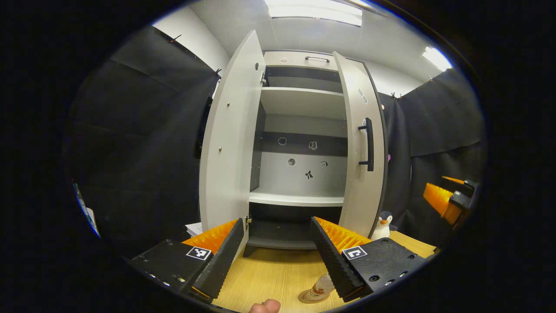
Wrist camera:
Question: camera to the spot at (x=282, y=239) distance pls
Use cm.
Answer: Somewhere near 43.6 cm.

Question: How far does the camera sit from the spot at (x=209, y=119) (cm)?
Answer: Its depth is about 18.8 cm.

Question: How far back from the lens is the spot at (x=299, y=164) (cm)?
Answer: The depth is 67.4 cm.

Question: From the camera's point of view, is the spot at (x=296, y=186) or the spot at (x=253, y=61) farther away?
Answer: The spot at (x=296, y=186), I'd say.

